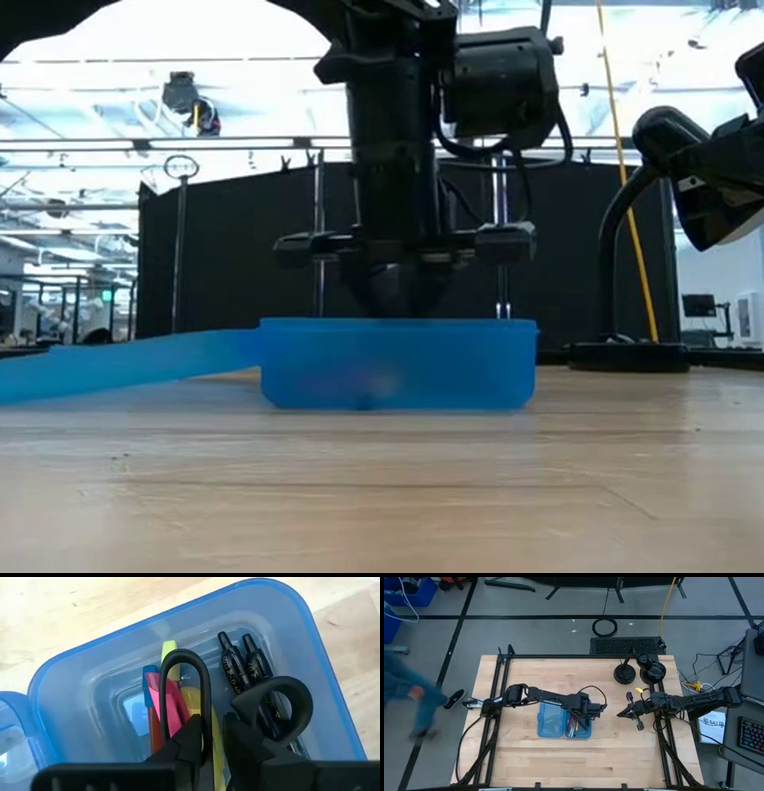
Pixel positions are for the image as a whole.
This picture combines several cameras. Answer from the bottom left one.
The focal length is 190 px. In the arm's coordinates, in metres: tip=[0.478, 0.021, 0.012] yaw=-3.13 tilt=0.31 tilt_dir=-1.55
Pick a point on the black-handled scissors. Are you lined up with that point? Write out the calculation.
Black-handled scissors: at (204, 690)
Where the gripper would land: (209, 719)
Error right in the picture ≈ -0.003 m
Error up in the picture ≈ 0.017 m
Picture right, in the arm's axes = (cos(yaw), sin(yaw)) = (cos(-3.13), sin(-3.13)) = (-1.000, -0.012)
Picture up, in the arm's axes = (-sin(yaw), cos(yaw)) = (0.012, -1.000)
Move = error right * picture right + error up * picture up = -0.003 * (-1.000, -0.012) + 0.017 * (0.012, -1.000) = (0.003, -0.017) m
New position = tip + move = (0.478, 0.021) + (0.003, -0.017) = (0.481, 0.004) m
Distance to move = sqrt(0.003^2 + (-0.017)^2) = 0.017 m
Lined up (within 0.02 m)? 0.017 < 0.02, so yes
